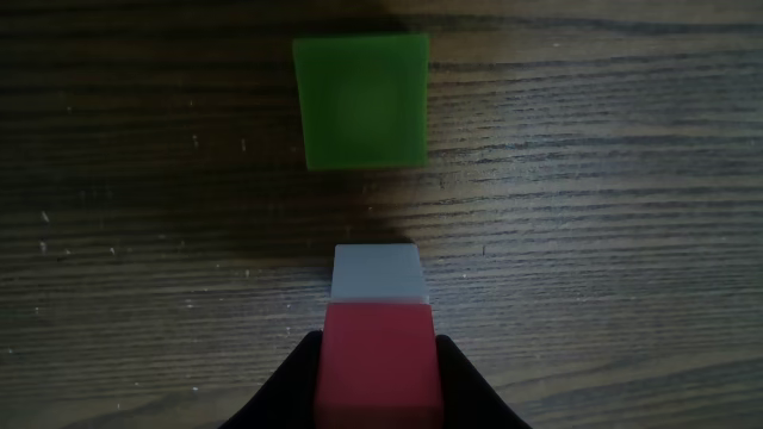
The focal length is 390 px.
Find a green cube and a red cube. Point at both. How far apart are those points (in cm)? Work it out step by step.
Green cube: pixel (361, 72), depth ≈ 7.4 cm
Red cube: pixel (377, 392), depth ≈ 7.4 cm
Difference across the image ≈ 6.2 cm
Depth difference = 7.4 - 7.4 = 0.0 cm
Distance = √(difference across the image² + depth difference²) = √(6.2² + 0.0²) = 6.2 cm
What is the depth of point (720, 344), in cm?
15.0
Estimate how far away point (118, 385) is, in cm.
14.7
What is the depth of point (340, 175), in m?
0.113
